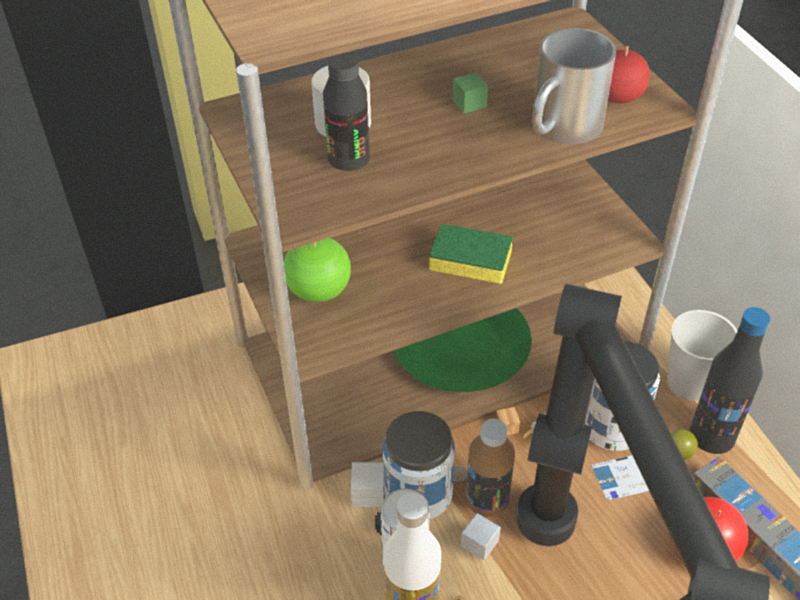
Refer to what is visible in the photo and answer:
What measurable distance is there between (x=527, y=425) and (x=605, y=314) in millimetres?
344

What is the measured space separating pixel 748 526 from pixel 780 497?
3.87 inches

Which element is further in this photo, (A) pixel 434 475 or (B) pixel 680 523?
(A) pixel 434 475

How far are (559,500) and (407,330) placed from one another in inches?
10.35

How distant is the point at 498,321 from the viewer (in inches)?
55.85

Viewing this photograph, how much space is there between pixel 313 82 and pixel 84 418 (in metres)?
0.585

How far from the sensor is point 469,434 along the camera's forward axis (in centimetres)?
130.3

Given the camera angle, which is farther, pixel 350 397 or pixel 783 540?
pixel 350 397

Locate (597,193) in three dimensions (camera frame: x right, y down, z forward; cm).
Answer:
(26.2, -14.1, 131.2)

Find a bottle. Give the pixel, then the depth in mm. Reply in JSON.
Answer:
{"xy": [731, 386], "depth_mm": 1180}

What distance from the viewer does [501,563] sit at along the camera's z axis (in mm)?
1175

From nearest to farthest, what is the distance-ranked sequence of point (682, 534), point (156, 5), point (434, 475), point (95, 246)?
point (682, 534) < point (434, 475) < point (156, 5) < point (95, 246)

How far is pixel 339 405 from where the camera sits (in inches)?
52.31

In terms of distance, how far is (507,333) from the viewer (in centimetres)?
140.2

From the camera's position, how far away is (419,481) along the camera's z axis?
1.145 m

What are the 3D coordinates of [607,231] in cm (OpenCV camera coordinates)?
(26.4, -8.7, 126.1)

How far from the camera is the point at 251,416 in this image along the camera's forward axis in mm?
1328

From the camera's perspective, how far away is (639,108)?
1.101 m

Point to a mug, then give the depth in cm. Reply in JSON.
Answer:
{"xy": [571, 89], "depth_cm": 100.9}
